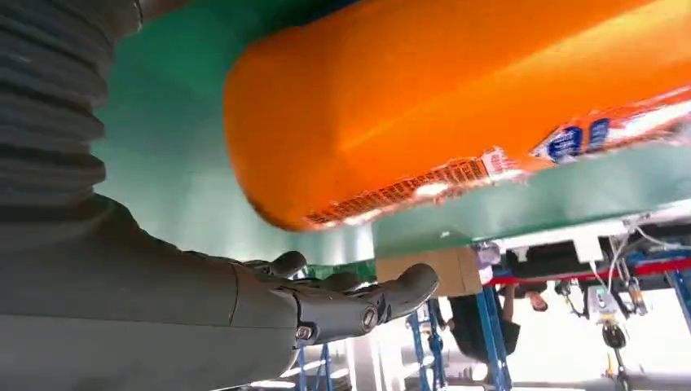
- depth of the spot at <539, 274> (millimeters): 917
